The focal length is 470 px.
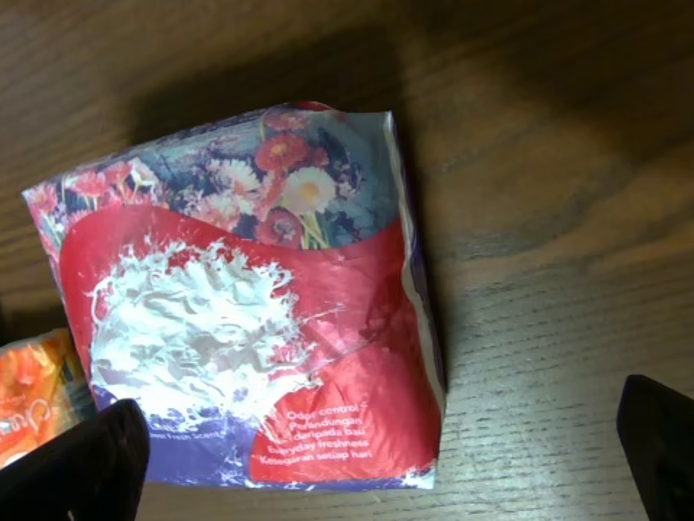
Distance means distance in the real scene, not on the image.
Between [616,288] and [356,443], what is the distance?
10.3cm

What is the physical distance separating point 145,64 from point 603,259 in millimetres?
198

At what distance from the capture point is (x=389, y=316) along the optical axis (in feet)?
0.458

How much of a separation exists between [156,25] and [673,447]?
22.2 cm

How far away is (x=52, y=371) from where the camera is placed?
0.234 m

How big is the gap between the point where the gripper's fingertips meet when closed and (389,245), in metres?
0.060

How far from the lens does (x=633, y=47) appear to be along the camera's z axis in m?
0.142

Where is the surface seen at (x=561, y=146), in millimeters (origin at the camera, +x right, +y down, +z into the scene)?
(73, -38, 154)

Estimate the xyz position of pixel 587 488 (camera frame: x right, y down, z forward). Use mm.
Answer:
(93, 88, 176)

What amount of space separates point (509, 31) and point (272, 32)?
0.088 meters

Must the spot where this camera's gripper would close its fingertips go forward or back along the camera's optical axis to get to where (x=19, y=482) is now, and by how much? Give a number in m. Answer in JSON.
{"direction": "back", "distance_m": 0.028}

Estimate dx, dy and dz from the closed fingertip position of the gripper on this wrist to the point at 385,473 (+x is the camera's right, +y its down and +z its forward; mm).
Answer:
(8, 32, 50)

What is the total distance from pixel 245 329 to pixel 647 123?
14.2 centimetres

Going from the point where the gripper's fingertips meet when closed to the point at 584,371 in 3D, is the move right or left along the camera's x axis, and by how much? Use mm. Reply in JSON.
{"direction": "right", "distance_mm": 83}

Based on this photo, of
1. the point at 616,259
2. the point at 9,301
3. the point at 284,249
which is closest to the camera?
the point at 284,249

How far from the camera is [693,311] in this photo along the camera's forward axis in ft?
0.496

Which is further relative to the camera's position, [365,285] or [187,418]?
[187,418]

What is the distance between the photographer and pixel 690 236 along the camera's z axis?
0.147 m

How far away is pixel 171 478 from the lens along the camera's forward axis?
166 mm

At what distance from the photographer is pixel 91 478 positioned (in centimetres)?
8.1

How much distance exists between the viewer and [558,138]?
15.4cm

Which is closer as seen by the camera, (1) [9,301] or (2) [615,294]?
(2) [615,294]

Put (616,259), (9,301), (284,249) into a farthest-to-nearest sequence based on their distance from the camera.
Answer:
(9,301) > (616,259) > (284,249)

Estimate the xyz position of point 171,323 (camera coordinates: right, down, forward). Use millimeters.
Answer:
(-54, 20, 148)

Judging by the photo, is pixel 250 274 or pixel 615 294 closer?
pixel 250 274

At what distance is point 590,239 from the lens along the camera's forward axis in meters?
0.157

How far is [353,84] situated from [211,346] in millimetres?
105
